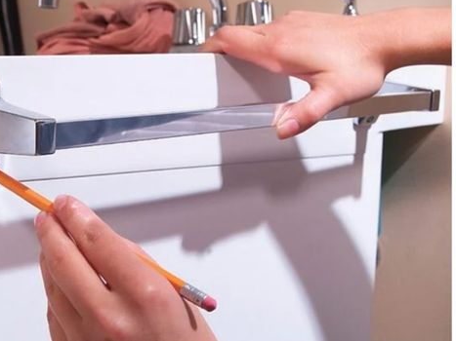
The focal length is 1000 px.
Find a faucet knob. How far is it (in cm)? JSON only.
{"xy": [189, 26], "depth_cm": 115.3}
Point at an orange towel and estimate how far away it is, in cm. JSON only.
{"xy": [114, 28], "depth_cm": 131.4}
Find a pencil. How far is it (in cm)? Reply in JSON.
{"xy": [48, 208], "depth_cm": 68.1}
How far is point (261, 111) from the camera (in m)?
0.770
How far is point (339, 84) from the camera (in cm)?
79.8
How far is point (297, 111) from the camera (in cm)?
77.3
